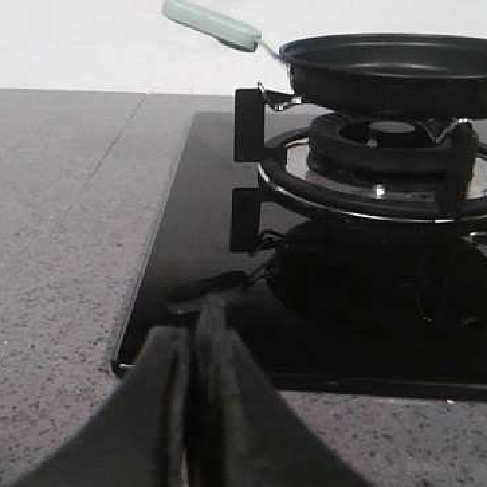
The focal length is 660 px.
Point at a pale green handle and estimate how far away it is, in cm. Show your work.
Position in the image: (236, 34)
Opposite edges: (163, 6), (258, 42)
Size in pixels = √((258 - 163)² + (42 - 6)²) = 102 px
Real size ≈ 6.3 cm
Depth = focal length · real size / size in pixels = 660 · 6.3 / 102 = 40.8 cm
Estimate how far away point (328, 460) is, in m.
0.077
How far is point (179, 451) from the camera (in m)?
0.088
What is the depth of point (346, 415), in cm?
23.6
